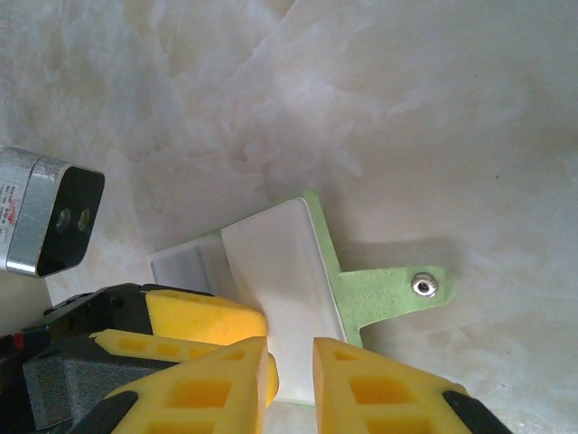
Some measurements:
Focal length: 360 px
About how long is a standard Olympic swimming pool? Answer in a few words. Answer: About 50 metres.
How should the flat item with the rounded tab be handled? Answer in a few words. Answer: Grip gently, without bending it.
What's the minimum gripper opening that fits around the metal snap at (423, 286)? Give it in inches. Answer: 0.4 inches
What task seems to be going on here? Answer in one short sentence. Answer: Robot grippers seem to be handling a flat green and white item, perhaps a wallet or card holder, on a marbled surface.
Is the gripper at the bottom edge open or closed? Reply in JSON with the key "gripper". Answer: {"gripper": "open"}
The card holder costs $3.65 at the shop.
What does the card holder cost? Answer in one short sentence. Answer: The card holder costs $3.65.
